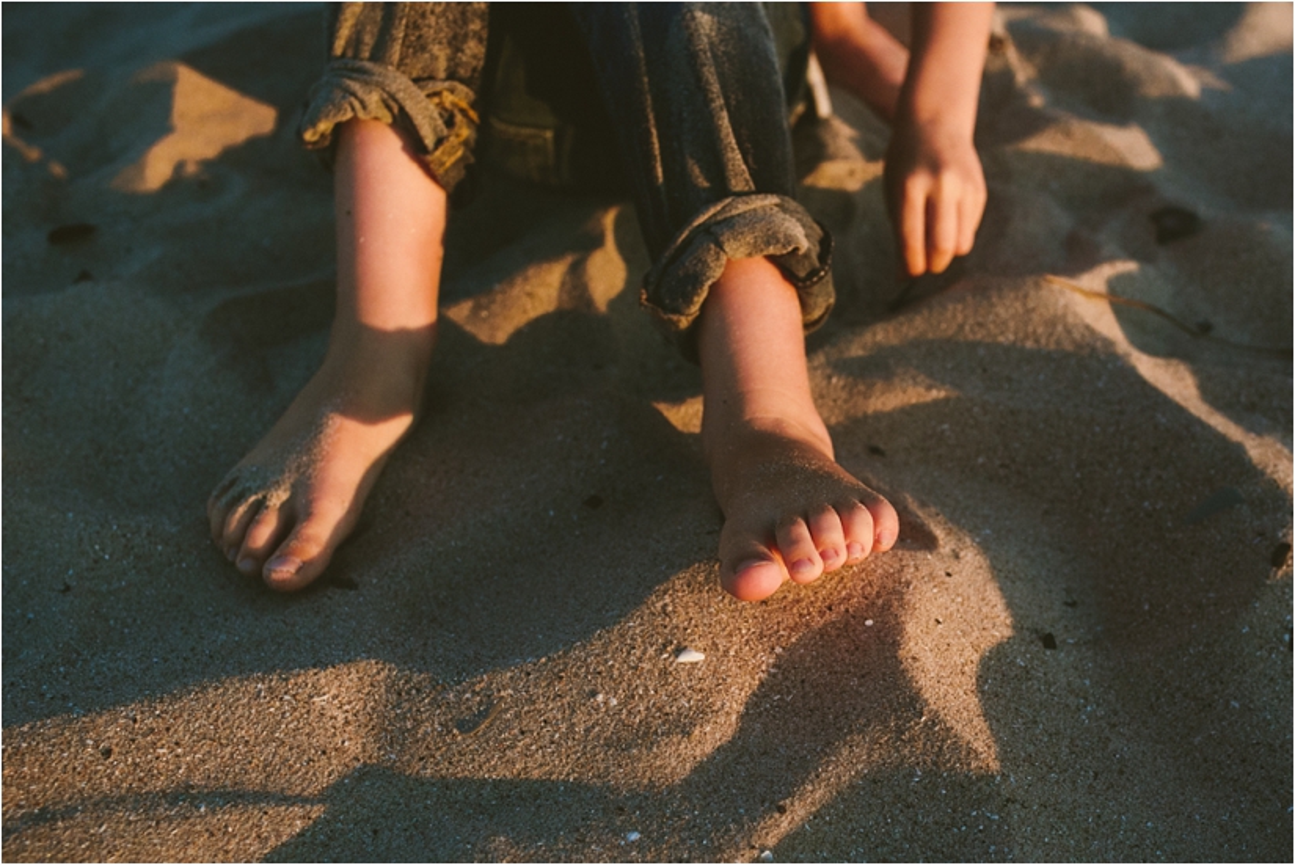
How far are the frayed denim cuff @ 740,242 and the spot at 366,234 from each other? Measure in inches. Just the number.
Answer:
8.1
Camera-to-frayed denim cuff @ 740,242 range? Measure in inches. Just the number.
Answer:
23.5
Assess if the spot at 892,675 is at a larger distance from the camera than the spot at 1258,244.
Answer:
No.
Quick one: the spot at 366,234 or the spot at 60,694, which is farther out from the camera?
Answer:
spot at 366,234
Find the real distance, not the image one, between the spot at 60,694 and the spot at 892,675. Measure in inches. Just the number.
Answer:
14.4
